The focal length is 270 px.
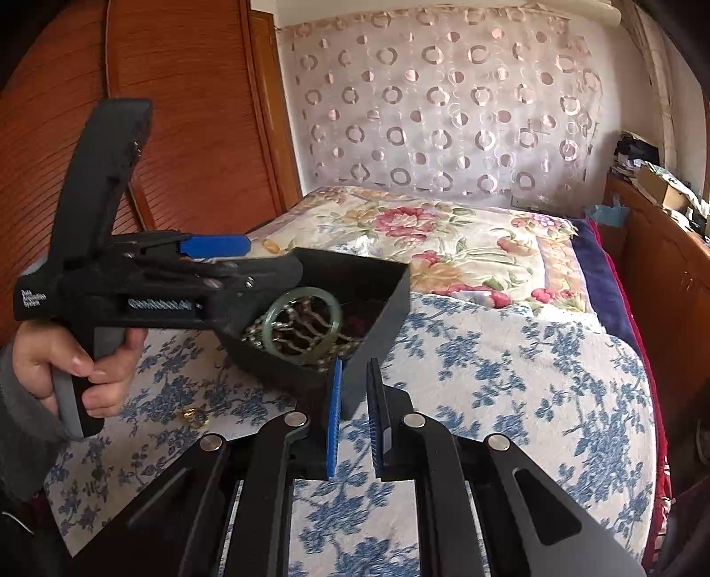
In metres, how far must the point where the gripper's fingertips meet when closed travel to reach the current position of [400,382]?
0.089

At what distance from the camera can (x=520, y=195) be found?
1588mm

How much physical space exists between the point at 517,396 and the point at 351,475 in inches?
5.38

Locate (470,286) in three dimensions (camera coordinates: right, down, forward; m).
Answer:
(0.321, -0.037, 0.707)

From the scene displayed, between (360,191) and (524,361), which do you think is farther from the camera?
(360,191)

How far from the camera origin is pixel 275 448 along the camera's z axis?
2.55 inches

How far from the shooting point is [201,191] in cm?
90.1

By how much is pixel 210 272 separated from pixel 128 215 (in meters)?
0.922

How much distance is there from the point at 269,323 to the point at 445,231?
91.7cm

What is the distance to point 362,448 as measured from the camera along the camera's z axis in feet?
0.550

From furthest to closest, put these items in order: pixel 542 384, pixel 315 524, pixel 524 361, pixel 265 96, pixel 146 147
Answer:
pixel 265 96 → pixel 146 147 → pixel 524 361 → pixel 542 384 → pixel 315 524

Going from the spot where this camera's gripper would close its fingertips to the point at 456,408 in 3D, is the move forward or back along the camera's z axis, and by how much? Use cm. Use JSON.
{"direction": "forward", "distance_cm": 5.0}

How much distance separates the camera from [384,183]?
199.7cm

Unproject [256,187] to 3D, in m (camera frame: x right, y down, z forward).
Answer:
(-0.466, -0.536, 1.179)

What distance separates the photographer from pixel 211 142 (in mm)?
868

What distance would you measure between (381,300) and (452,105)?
1.853 m

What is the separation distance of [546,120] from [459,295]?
5.268 ft

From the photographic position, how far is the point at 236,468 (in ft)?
0.209

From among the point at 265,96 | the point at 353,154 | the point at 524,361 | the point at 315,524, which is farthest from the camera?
the point at 353,154

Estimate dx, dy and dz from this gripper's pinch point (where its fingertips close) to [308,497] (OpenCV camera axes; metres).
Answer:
(-0.030, 0.092, 0.013)

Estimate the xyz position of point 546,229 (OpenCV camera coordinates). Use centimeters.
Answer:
(82.6, -29.9, 92.8)

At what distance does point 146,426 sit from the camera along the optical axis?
185mm

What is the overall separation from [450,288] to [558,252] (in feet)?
1.760

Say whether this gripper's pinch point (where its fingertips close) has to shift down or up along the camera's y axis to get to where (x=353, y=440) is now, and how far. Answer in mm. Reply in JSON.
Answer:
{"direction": "down", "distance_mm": 62}

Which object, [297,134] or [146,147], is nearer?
[146,147]

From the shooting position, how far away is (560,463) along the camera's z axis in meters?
0.123

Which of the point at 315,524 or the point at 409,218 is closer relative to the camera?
the point at 315,524
